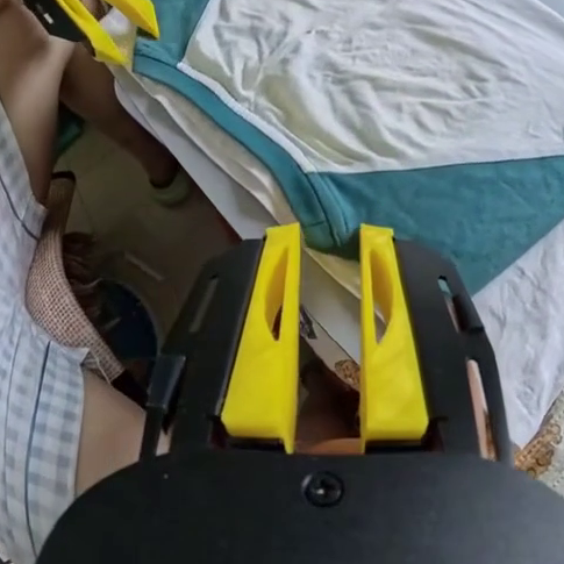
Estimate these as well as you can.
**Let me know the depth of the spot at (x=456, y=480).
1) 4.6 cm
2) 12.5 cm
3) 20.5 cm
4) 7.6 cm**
1

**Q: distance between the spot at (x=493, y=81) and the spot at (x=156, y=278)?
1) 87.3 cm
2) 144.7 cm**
1

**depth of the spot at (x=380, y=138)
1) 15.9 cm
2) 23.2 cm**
2

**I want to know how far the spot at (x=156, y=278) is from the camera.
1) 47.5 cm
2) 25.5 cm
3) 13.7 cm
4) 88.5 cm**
4

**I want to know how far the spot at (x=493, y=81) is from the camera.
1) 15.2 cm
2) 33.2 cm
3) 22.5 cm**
3

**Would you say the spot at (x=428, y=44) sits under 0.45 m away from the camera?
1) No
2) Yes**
2

